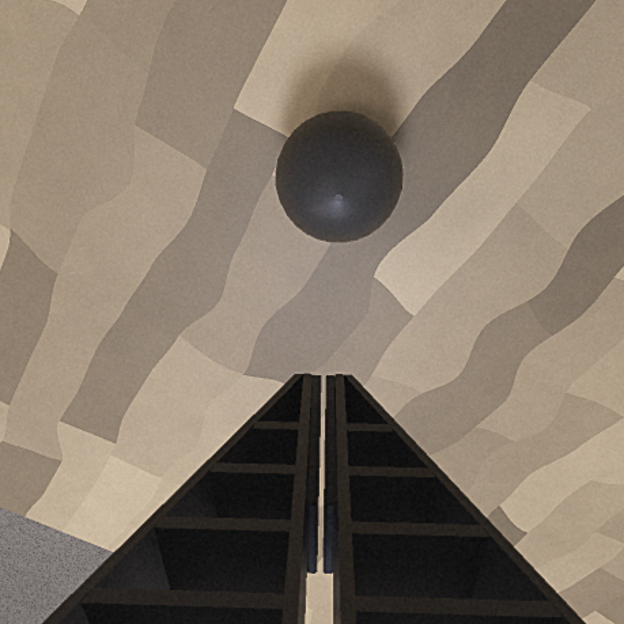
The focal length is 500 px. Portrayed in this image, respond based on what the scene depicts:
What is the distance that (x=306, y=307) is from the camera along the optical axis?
25.1 centimetres

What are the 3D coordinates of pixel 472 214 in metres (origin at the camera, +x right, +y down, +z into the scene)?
(0.071, -0.043, 0.223)

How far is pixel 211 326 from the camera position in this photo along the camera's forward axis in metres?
0.259

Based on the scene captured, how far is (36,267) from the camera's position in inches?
9.73

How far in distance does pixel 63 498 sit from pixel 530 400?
0.298 metres

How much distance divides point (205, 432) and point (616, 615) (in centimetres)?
33.0

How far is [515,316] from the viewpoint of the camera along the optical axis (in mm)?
248

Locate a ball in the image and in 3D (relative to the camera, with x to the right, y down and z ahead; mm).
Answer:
[339, 176], at (9, -46, 170)

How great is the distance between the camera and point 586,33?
0.616 feet

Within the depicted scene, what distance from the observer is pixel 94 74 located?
0.203 metres

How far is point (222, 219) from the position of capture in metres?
0.230

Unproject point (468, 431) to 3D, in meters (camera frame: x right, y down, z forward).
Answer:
(0.089, 0.068, 0.286)

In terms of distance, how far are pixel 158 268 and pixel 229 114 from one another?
0.081 meters

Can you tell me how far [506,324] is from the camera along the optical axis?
250mm

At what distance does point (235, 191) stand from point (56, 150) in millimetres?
79
